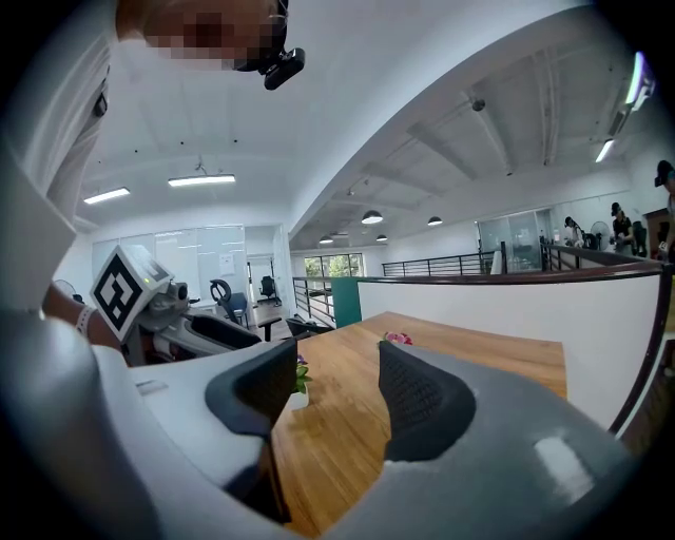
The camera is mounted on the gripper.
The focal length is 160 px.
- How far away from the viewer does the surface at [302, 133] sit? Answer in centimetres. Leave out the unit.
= 237.3
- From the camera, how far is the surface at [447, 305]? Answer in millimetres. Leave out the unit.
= 706
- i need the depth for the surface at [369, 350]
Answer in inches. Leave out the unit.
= 24.5
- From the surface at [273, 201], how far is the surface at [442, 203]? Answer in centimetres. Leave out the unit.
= 537.2
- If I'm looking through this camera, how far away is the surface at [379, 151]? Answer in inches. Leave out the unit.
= 49.1
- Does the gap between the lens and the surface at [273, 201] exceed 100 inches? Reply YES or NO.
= YES.
